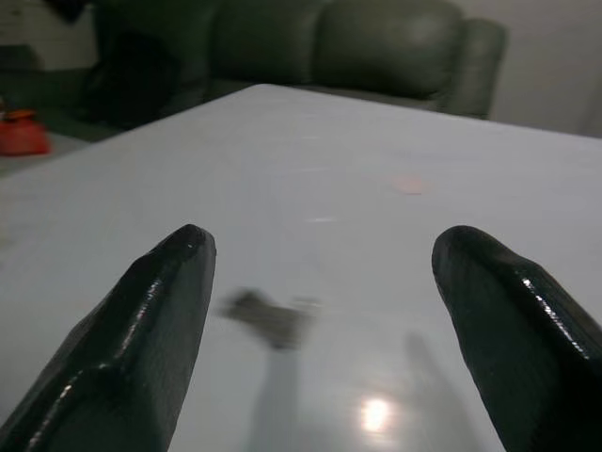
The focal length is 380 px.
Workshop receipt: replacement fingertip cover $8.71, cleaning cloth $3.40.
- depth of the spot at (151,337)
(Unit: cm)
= 6.1
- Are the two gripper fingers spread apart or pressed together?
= The two gripper fingers are spread apart.
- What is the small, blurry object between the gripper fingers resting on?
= A white tabletop
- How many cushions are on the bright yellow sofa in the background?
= The sofa in the background isn't bright yellow; it is dark green.
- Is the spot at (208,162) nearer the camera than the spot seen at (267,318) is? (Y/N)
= N.
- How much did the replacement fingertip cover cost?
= The replacement fingertip cover cost $8.71.
